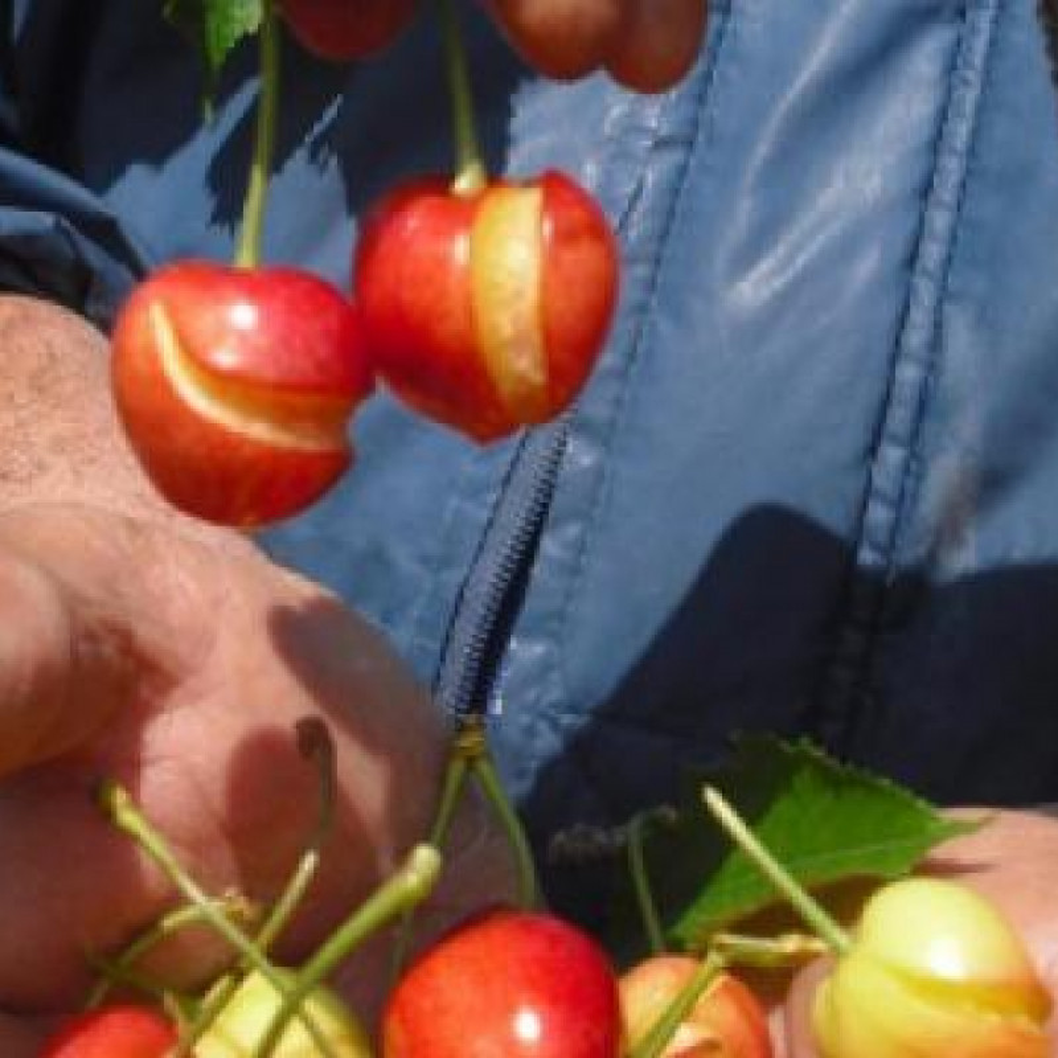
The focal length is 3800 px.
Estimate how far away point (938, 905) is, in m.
0.386
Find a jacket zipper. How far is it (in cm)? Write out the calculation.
Pixel: (500, 575)
Endpoints: (452, 713), (564, 417)
Apparent size = sqrt((564 - 452)^2 + (713 - 417)^2) = 316 px
Actual size ≈ 4.1 cm
Distance = focal length * actual size / apparent size = 3800 * 4.1 / 316 = 49.3 cm
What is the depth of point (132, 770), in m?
0.422
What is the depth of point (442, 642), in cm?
49.3
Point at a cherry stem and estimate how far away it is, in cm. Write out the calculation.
Pixel: (438, 843)
Endpoints: (393, 983), (456, 742)
Apparent size = sqrt((456 - 393)^2 + (983 - 742)^2) = 249 px
Actual size ≈ 2.7 cm
Distance = focal length * actual size / apparent size = 3800 * 2.7 / 249 = 41.2 cm
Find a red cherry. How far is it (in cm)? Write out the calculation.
Pixel: (486, 299)
Endpoints: (372, 347), (615, 244)
Apparent size = sqrt((615 - 372)^2 + (347 - 244)^2) = 264 px
Actual size ≈ 2.6 cm
Distance = focal length * actual size / apparent size = 3800 * 2.6 / 264 = 37.4 cm
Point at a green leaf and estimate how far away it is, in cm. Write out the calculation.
Pixel: (794, 832)
Endpoints: (651, 872), (979, 821)
Apparent size = sqrt((979 - 651)^2 + (872 - 821)^2) = 332 px
Actual size ≈ 3.6 cm
Distance = focal length * actual size / apparent size = 3800 * 3.6 / 332 = 41.2 cm
